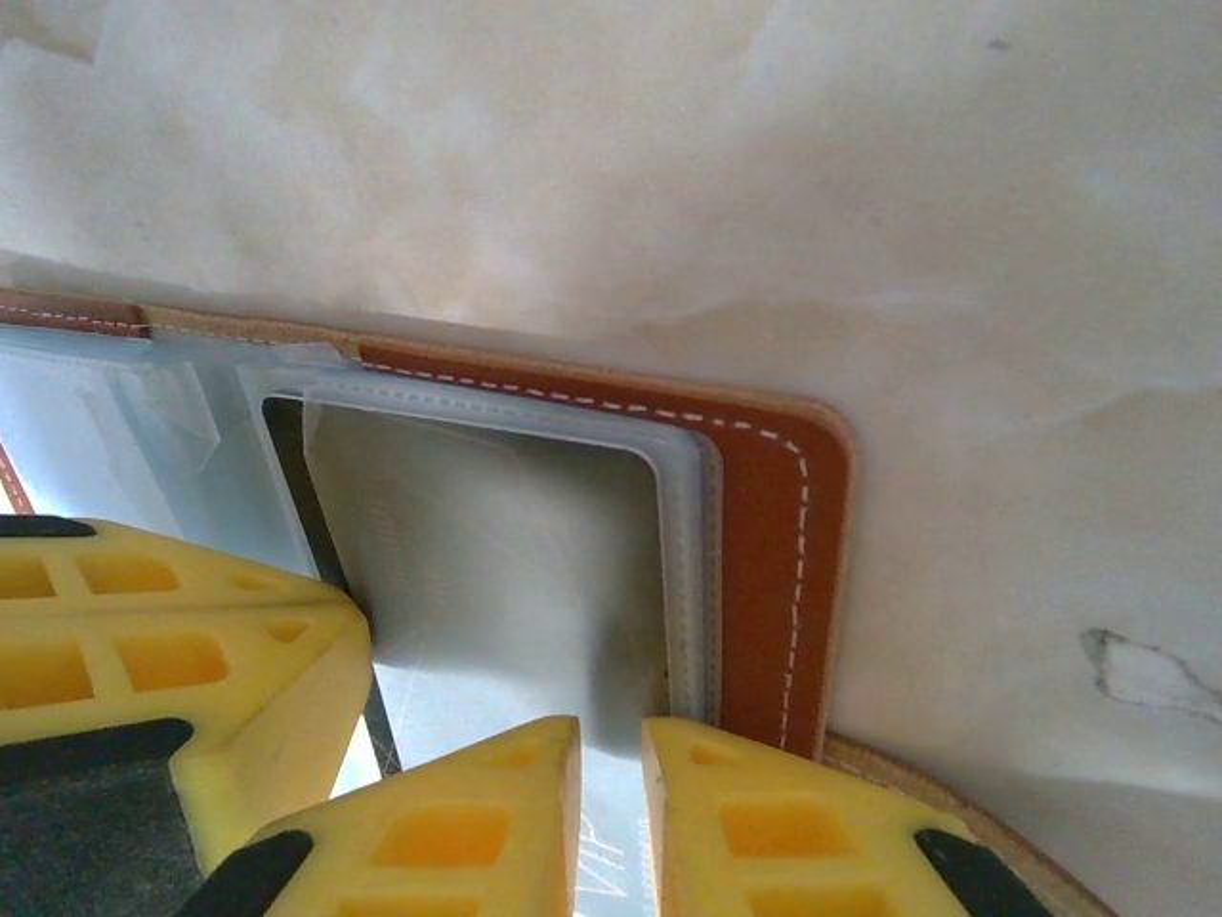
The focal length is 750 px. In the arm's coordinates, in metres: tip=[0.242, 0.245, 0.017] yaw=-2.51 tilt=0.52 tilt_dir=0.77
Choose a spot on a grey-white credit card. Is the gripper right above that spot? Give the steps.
Grey-white credit card: at (497, 554)
Going straight down, the gripper lands at: (631, 727)
Offset right in the picture ≈ -0.018 m
Offset up in the picture ≈ 0.022 m
Picture right, in the arm's axes = (cos(yaw), sin(yaw)) = (cos(-2.51), sin(-2.51)) = (-0.807, -0.590)
Picture up, in the arm's axes = (-sin(yaw), cos(yaw)) = (0.590, -0.807)
Move = offset right × picture right + offset up × picture up = -0.018 × (-0.807, -0.590) + 0.022 × (0.590, -0.807) = (0.028, -0.007) m
New position = tip + move = (0.242, 0.245) + (0.028, -0.007) = (0.270, 0.238) m
Length of the move = √(0.028² + (-0.007)²) = 0.029 m
Lined up (within 0.02 m)? 0.029 ≥ 0.02, so no
